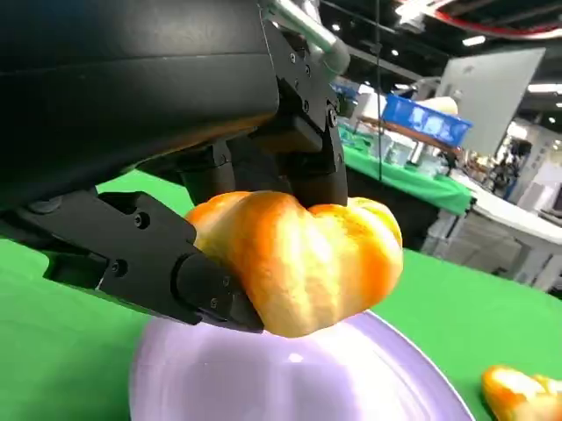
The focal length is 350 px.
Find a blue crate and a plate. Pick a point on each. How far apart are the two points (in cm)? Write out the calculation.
Blue crate: pixel (429, 119), depth ≈ 91.6 cm
Plate: pixel (369, 386), depth ≈ 22.7 cm
Difference in the image plane ≈ 48.9 cm
Depth difference = 91.6 − 22.7 = 68.9 cm
Total distance = √(difference in the image plane² + depth difference²) = √(48.9² + 68.9²) = 84.5 cm
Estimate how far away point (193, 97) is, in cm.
6.8
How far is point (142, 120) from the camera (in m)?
0.06
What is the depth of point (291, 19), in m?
1.33
